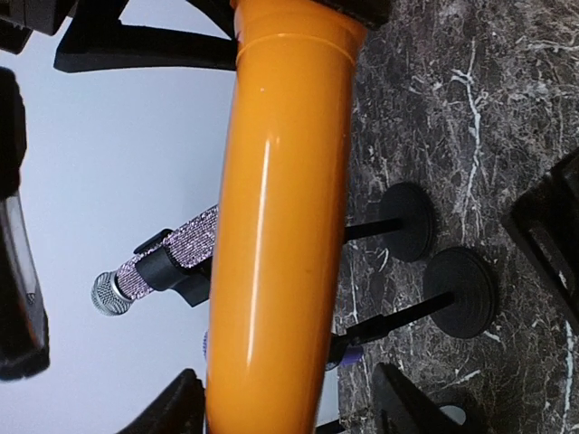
> How far is the fingertip position from the purple microphone located at <172, 261> (centimetres)?
My estimate: 20 cm.
